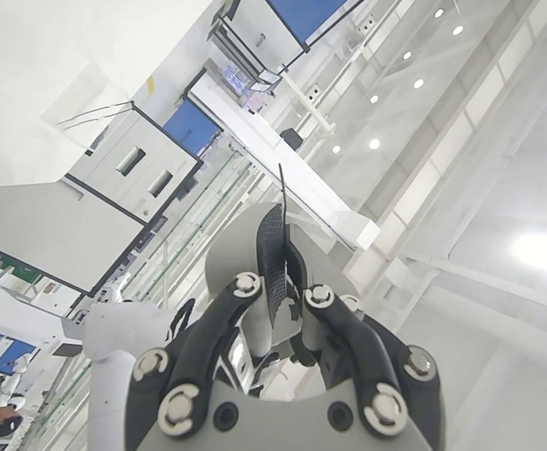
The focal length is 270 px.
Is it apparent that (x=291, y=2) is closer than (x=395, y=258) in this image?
Yes

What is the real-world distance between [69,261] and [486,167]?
3.918 m

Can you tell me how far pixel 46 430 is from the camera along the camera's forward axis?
142.80 inches

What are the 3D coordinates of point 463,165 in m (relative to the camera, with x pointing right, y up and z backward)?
(2.367, 0.765, -3.224)

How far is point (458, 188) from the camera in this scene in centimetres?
314.8

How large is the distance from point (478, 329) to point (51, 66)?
322.8cm

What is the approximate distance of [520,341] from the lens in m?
2.214

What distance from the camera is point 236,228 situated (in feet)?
0.363

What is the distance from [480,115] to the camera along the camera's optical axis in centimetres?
313.5

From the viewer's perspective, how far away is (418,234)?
325.8 cm

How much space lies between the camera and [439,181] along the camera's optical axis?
125.40 inches

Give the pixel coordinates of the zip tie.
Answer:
(283, 191)

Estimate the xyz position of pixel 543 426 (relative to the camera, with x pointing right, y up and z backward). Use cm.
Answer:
(197.7, -146.2, -198.2)

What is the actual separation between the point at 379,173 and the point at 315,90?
1564mm

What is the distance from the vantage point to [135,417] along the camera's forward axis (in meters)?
0.066

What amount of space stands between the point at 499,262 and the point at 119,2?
3.333 meters

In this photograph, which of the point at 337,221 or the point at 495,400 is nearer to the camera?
the point at 495,400

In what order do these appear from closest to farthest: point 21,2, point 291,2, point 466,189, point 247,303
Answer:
1. point 247,303
2. point 21,2
3. point 291,2
4. point 466,189
